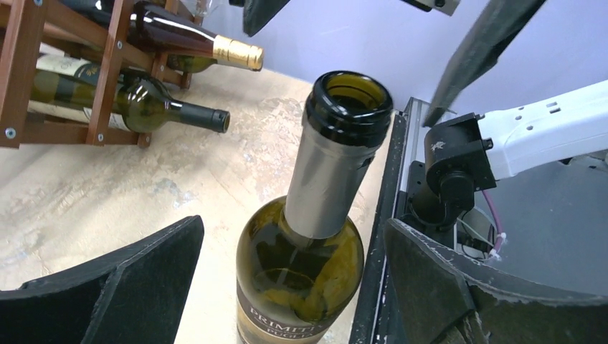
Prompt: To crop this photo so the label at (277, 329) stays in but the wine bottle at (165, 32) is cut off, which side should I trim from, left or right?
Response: left

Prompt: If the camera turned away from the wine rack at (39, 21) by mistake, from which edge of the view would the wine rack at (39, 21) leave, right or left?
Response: left

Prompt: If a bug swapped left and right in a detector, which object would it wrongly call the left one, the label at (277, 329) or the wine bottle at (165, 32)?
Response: the label

